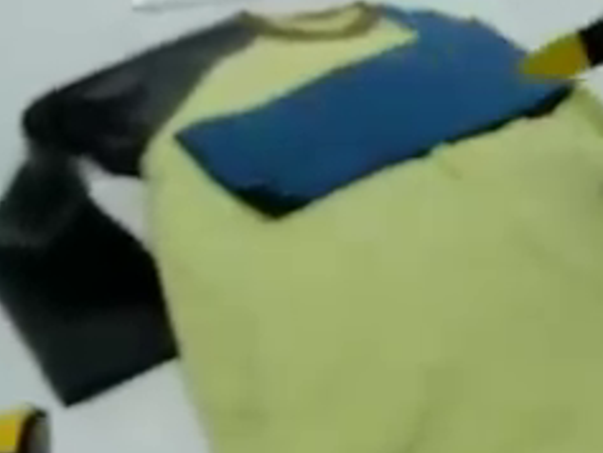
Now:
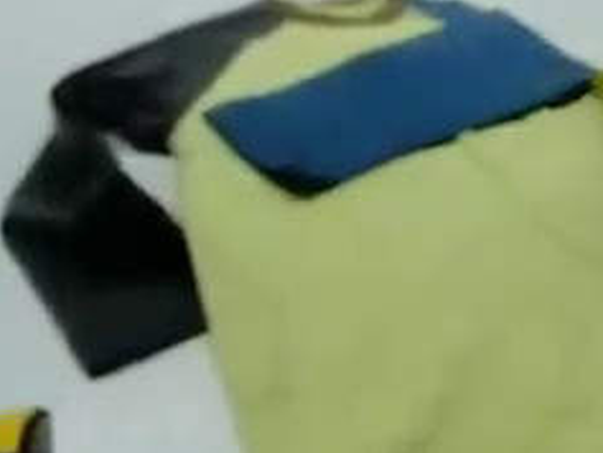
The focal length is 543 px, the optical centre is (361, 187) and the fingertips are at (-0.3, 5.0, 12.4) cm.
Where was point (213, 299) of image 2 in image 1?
[184, 324]
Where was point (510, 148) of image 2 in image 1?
[486, 161]
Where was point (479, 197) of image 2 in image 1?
[455, 210]
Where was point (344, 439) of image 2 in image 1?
out of view
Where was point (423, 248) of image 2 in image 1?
[398, 265]
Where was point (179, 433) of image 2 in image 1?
out of view
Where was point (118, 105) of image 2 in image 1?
[90, 128]
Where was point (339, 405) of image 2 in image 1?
[314, 427]
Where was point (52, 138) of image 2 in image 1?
[24, 164]
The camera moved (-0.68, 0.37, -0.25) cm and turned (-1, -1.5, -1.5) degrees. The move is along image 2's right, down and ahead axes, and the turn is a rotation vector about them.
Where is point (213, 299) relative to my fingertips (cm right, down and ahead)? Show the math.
In image 1: (184, 324)
Lens distortion: too large to triangulate
Estimated depth ≈ 21.7 cm
Right of the camera ≈ -6.2 cm
Down from the camera ≈ 4.7 cm
From the fingertips = (right, down, depth) - fingertips = (-6.2, 4.7, 21.7) - (-0.3, 5.0, 12.4) = (-5.9, -0.3, 9.3) cm
Between the fingers? no
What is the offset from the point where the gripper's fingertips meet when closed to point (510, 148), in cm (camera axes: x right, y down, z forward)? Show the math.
In image 1: (486, 161)
Lens distortion: small
With the camera's turn undone = (486, 161) rotated by (1, 1.5, 1.5) degrees = (502, 155)
Parallax in x = 502 - 510 = -8 px, too small to triangulate
Estimated depth ≈ 32.9 cm
Right of the camera ≈ 9.3 cm
Down from the camera ≈ -2.4 cm
From the fingertips = (right, down, depth) - fingertips = (9.3, -2.4, 32.9) - (-0.3, 5.0, 12.4) = (9.6, -7.4, 20.5) cm
Between the fingers? no
